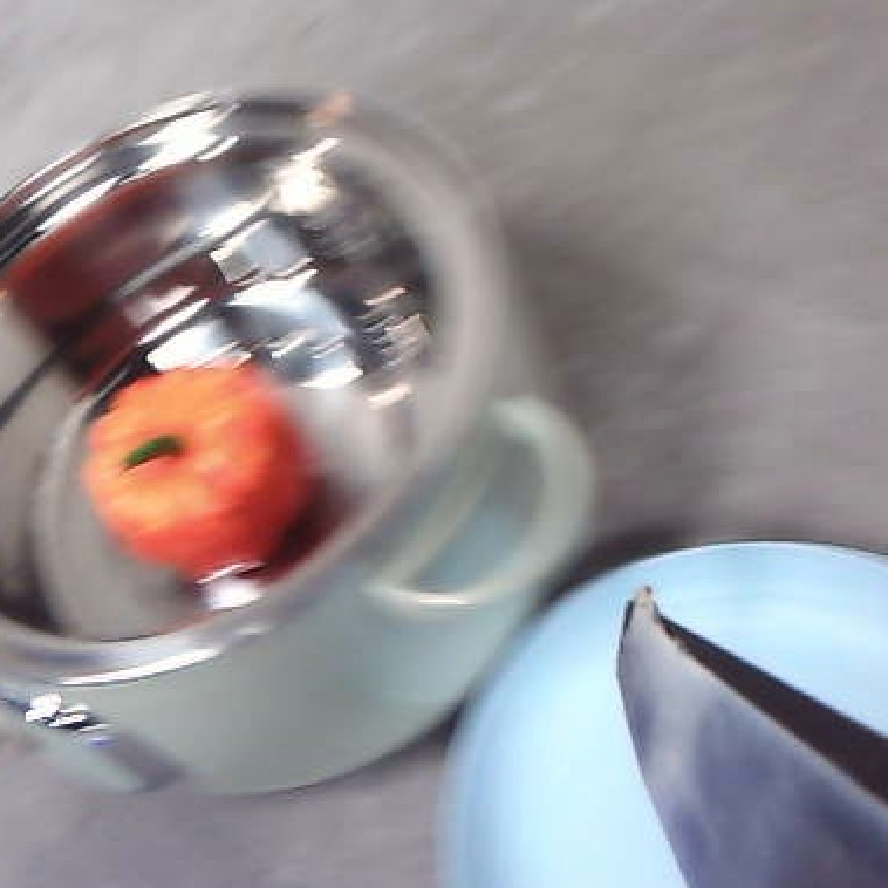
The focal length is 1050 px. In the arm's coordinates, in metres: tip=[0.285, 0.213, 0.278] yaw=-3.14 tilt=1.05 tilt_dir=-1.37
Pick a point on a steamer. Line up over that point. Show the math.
Steamer: at (226, 713)
Going straight down, the gripper lands: below the picture
Gap right in the picture: about -0.073 m
Gap up in the picture: about 0.061 m
Picture right, in the arm's axes = (cos(yaw), sin(yaw)) = (cos(-3.14), sin(-3.14)) = (-1.000, -0.002)
Picture up, in the arm's axes = (-sin(yaw), cos(yaw)) = (0.002, -1.000)
Move = gap right * picture right + gap up * picture up = -0.073 * (-1.000, -0.002) + 0.061 * (0.002, -1.000) = (0.073, -0.061) m
New position = tip + move = (0.285, 0.213) + (0.073, -0.061) = (0.358, 0.152) m
Length of the move = sqrt(0.073^2 + (-0.061)^2) = 0.095 m
Lined up before the move (within 0.02 m)? 0.095 >= 0.02, so no
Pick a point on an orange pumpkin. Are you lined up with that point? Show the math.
Orange pumpkin: at (202, 465)
Going straight down, the gripper lands: below the picture
Gap right in the picture: about -0.083 m
Gap up in the picture: about 0.148 m
Picture right, in the arm's axes = (cos(yaw), sin(yaw)) = (cos(-3.14), sin(-3.14)) = (-1.000, -0.002)
Picture up, in the arm's axes = (-sin(yaw), cos(yaw)) = (0.002, -1.000)
Move = gap right * picture right + gap up * picture up = -0.083 * (-1.000, -0.002) + 0.148 * (0.002, -1.000) = (0.083, -0.148) m
New position = tip + move = (0.285, 0.213) + (0.083, -0.148) = (0.368, 0.065) m
Length of the move = sqrt(0.083^2 + (-0.148)^2) = 0.170 m
Lined up (within 0.02 m)? 0.170 >= 0.02, so no
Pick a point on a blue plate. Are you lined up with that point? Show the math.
Blue plate: at (622, 807)
Going straight down, the gripper lands: below the picture
Gap right in the picture: about 0.032 m
Gap up in the picture: about 0.053 m
Picture right, in the arm's axes = (cos(yaw), sin(yaw)) = (cos(-3.14), sin(-3.14)) = (-1.000, -0.002)
Picture up, in the arm's axes = (-sin(yaw), cos(yaw)) = (0.002, -1.000)
Move = gap right * picture right + gap up * picture up = 0.032 * (-1.000, -0.002) + 0.053 * (0.002, -1.000) = (-0.032, -0.053) m
New position = tip + move = (0.285, 0.213) + (-0.032, -0.053) = (0.253, 0.160) m
Length of the move = sqrt((-0.032)^2 + (-0.053)^2) = 0.062 m
Lined up (within 0.02 m)? 0.062 >= 0.02, so no
